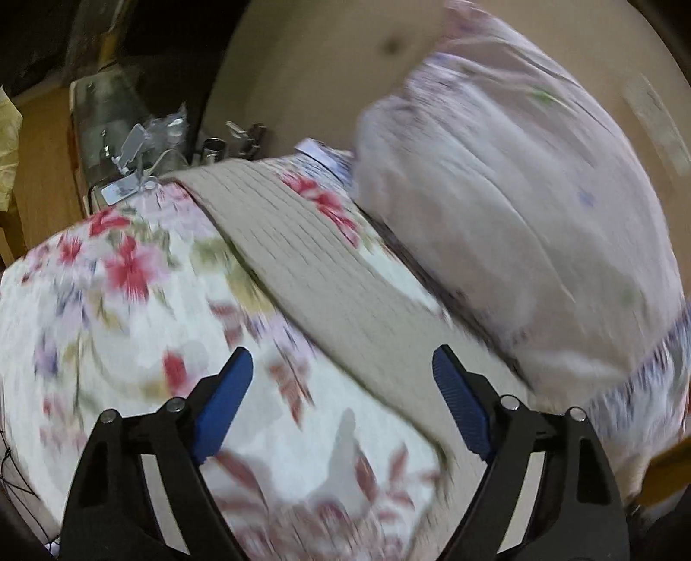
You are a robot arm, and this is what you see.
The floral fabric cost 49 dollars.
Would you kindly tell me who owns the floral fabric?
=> Sorry, I can't tell from the photo.
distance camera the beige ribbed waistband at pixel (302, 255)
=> 0.222 m.
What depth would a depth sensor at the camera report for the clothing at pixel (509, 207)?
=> 0.210 m.
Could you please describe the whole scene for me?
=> Two black gripper fingers with blue pads reach over a white fabric printed with pink and red flowers, which has a long beige band running across it. A large, pale, puffy fabric bundle sits to the right. Some small items and a clear container can be seen at the upper left.
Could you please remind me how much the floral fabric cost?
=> The floral fabric cost 49 dollars.
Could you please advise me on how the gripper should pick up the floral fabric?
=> Pinch a fold of the fabric gently between the fingers and lift it slowly so that it doesn't snag or slip.
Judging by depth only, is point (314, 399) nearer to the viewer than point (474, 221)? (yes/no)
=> Yes.
